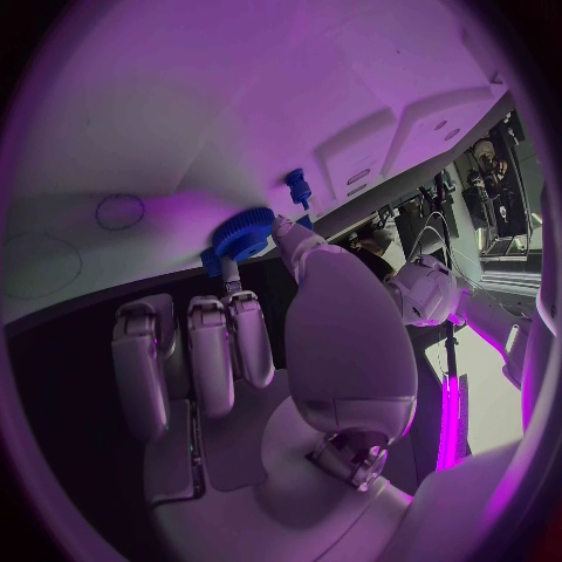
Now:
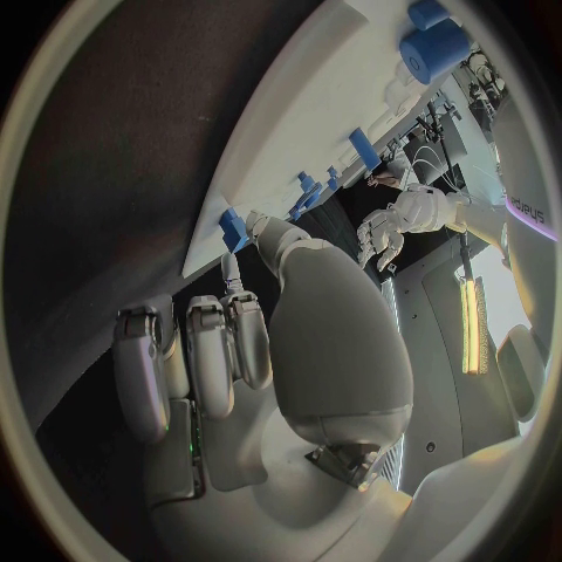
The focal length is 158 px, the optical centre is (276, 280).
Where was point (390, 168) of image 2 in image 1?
[375, 236]
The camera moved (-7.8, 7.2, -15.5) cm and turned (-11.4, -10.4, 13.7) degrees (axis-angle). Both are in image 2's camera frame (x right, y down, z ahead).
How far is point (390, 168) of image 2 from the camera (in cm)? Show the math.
Match in image 1: (375, 236)
Lens distortion: too large to triangulate
Depth by eye ≈ 142.6 cm
